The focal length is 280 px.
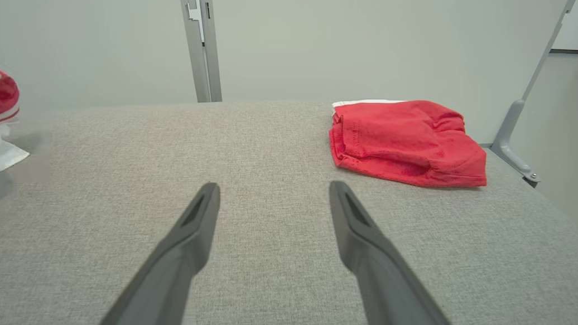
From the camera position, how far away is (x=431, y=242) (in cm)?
24.6

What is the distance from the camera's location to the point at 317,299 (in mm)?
199

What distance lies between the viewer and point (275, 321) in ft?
0.607

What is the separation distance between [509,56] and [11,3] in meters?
1.346

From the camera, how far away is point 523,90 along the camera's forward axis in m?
0.915

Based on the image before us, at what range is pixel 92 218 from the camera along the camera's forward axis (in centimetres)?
23.1

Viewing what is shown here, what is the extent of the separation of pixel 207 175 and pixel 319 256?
0.472ft

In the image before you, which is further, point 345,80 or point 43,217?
point 345,80

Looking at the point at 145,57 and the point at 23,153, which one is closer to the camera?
the point at 23,153

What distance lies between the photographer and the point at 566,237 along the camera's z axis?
267 millimetres

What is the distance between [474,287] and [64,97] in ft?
3.207

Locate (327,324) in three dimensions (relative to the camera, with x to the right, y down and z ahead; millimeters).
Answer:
(26, 110, 187)

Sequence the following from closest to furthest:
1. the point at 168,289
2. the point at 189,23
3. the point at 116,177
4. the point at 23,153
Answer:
the point at 168,289 → the point at 116,177 → the point at 23,153 → the point at 189,23

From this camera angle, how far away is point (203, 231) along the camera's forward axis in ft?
0.277

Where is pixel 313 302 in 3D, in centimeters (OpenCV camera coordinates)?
(1.7, 10.0, 19.7)

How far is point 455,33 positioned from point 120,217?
3.025ft

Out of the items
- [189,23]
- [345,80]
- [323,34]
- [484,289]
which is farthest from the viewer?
[345,80]

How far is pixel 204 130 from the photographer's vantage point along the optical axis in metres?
0.378

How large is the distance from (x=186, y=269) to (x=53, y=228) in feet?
0.760

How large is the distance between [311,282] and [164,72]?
727 millimetres

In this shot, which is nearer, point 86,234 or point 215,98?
point 86,234

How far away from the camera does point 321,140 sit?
14.50 inches

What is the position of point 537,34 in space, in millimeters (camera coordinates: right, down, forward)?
(706, -363, 821)
